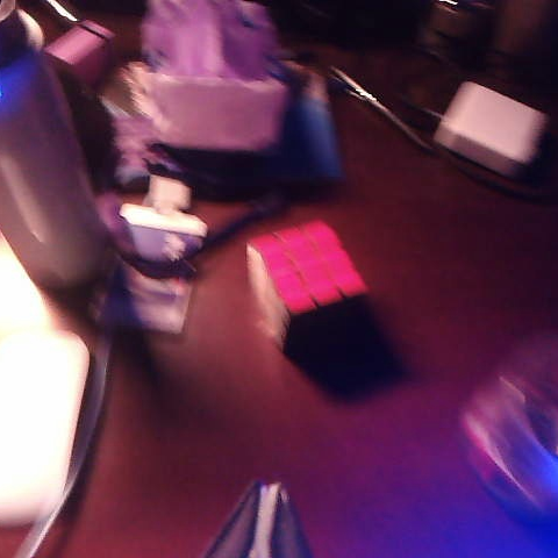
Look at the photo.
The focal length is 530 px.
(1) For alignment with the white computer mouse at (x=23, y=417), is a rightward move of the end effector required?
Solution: No
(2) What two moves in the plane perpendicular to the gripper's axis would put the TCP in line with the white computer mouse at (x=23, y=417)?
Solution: Left: 17.0 cm and down: 14.7 cm
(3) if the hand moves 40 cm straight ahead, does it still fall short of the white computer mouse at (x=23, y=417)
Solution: No
